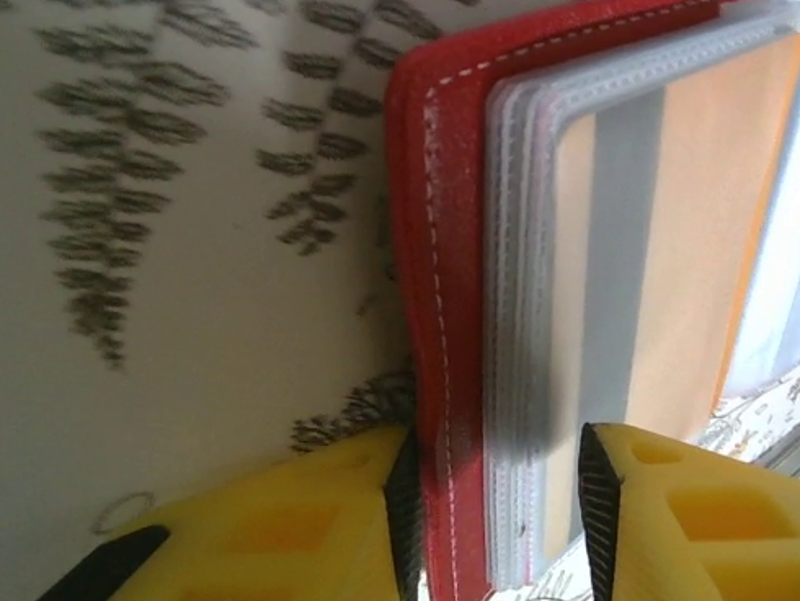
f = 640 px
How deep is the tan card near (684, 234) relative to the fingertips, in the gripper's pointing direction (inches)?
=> around 0.7 inches
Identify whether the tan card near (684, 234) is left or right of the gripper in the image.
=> right
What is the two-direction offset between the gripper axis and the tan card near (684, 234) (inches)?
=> right 1.1 inches, then up 1.1 inches
